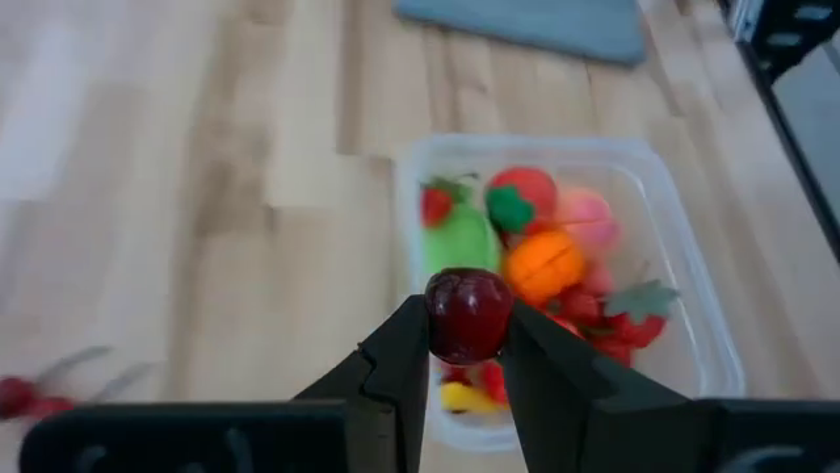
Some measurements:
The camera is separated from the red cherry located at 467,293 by 9 cm.
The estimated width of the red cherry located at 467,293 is 2 cm.
